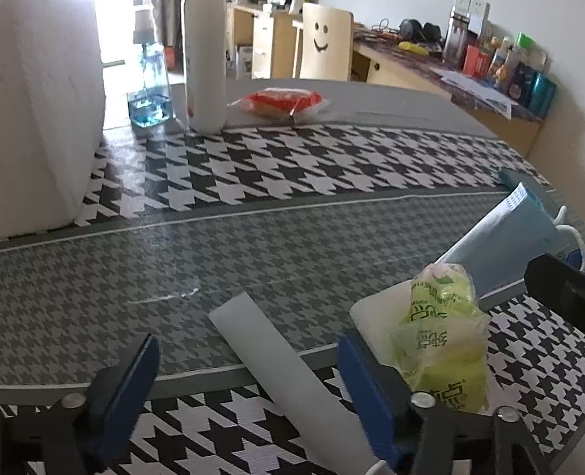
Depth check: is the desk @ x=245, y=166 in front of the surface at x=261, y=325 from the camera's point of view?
Nope
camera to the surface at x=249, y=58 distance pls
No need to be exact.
217 cm
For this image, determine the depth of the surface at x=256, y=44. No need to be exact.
173 cm
